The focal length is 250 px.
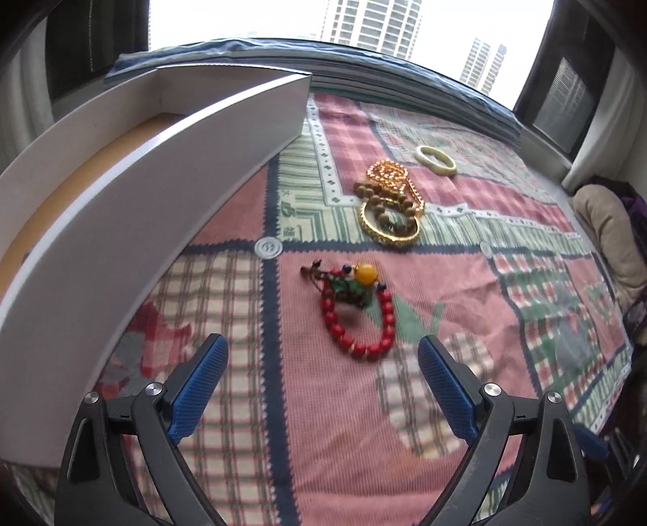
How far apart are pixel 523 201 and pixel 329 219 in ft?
1.35

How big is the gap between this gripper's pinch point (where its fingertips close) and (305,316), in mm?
39

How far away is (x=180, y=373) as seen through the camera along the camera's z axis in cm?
7.5

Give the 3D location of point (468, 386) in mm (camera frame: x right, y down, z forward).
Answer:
(51, 41, 68)

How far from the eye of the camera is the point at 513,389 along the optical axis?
15.0 cm

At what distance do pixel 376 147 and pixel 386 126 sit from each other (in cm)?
8.9

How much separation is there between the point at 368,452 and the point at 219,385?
0.10 m

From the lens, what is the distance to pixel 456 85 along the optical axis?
0.46 meters

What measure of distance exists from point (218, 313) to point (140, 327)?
61mm

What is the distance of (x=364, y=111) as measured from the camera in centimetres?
41.5

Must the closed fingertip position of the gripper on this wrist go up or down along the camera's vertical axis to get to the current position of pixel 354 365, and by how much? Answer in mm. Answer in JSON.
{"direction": "down", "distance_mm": 29}

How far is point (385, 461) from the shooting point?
116 mm

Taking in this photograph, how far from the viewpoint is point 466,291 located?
7.96 inches

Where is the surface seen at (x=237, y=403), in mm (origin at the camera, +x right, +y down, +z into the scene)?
(-49, 80, 127)

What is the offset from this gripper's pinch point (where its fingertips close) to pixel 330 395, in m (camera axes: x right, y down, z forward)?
(0.006, 0.043, 0.009)

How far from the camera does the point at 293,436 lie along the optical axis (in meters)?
0.12

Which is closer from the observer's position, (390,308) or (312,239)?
(390,308)

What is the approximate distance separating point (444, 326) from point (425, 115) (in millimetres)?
509

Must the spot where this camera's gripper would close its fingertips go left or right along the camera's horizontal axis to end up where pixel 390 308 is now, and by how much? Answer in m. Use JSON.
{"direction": "right", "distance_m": 0.051}

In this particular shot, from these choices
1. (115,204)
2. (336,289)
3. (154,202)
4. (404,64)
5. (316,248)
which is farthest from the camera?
(404,64)

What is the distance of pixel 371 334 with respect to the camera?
0.551 feet

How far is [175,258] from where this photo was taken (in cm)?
17.4

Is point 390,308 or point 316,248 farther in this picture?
point 316,248

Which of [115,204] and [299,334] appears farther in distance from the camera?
[299,334]

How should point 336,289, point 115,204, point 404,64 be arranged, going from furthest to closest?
point 404,64
point 336,289
point 115,204

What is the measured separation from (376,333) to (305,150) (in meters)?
0.24

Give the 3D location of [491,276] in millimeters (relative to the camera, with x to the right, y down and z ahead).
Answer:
(180, 9, 219)
